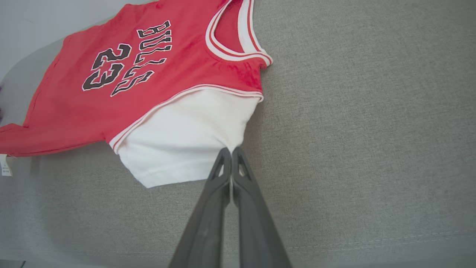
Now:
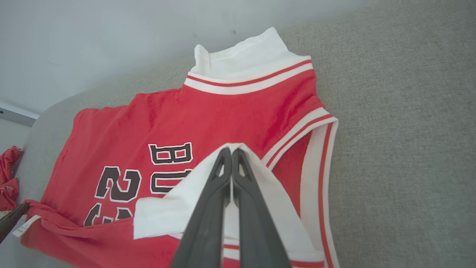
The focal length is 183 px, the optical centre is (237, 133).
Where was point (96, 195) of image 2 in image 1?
[92, 68]
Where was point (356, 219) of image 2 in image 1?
[265, 24]
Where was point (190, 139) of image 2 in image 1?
[168, 18]
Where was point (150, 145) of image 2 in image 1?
[137, 30]
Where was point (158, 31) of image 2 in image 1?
out of view
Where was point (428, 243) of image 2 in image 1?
[299, 24]
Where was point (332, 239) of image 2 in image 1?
[253, 34]
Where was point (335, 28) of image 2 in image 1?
out of view
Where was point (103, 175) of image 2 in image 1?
[97, 57]
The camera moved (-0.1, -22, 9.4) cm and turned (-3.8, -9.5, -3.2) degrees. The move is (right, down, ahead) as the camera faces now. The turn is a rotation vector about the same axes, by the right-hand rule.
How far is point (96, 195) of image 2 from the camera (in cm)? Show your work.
Match in image 1: (92, 68)
Lens distortion: small
With the camera's turn undone = (92, 68) rotated by (3.8, 9.5, 3.2) degrees = (137, 55)
Disparity in y = 55 − 195 = -140 px
Pixels from centre = 55 − 133 = -78 px
Depth = (focal length × move down − pixels from centre × move ahead) ÷ disparity = (183 × (-22) − (-78) × 9.4) ÷ (-140) = (-4026 − (-733.2)) ÷ (-140) = -3292.8 ÷ (-140) = 23.5 cm
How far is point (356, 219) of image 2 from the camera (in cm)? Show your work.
Match in image 1: (265, 24)
Lens distortion: small
With the camera's turn undone = (265, 24) rotated by (3.8, 9.5, 3.2) degrees = (306, 4)
Disparity in y = 4 − 219 = -215 px
Pixels from centre = 4 − 133 = -129 px
Depth = (focal length × move down − pixels from centre × move ahead) ÷ disparity = (183 × (-22) − (-129) × 9.4) ÷ (-215) = (-4026 − (-1212.6)) ÷ (-215) = -2813.4 ÷ (-215) = 13.1 cm
